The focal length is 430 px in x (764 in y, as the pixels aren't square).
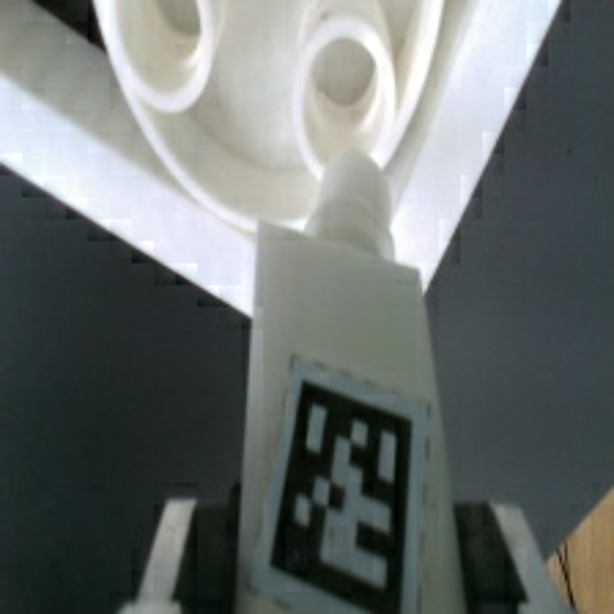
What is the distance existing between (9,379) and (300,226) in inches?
7.35

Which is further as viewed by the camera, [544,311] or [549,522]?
[549,522]

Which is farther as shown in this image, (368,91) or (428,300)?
(428,300)

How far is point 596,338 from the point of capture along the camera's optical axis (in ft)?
0.674

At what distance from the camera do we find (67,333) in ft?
0.726

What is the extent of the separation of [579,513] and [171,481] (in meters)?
0.245

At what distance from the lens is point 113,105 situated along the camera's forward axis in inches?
6.08

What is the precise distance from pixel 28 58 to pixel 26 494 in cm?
19.7

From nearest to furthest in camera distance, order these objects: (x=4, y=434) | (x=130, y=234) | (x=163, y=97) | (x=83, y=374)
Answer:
1. (x=163, y=97)
2. (x=130, y=234)
3. (x=83, y=374)
4. (x=4, y=434)

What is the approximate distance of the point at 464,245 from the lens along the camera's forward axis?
189 mm

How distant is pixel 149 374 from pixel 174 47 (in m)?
0.112

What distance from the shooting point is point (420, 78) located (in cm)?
13.2

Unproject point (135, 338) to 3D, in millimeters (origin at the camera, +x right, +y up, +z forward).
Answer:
(-89, -10, 221)

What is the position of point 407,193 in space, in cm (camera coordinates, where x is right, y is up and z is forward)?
(3.3, 2.1, 14.8)

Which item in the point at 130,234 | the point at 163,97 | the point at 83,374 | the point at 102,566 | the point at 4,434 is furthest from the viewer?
the point at 102,566

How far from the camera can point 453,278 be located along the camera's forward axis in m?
0.196

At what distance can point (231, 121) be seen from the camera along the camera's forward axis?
0.163 metres

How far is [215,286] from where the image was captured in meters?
0.166

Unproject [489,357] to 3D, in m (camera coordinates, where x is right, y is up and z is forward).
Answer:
(0.087, -0.015, 0.213)

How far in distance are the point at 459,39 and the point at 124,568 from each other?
0.955 feet

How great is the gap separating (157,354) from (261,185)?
9.5 cm

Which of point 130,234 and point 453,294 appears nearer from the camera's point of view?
point 130,234

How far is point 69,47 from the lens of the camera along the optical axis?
0.512ft
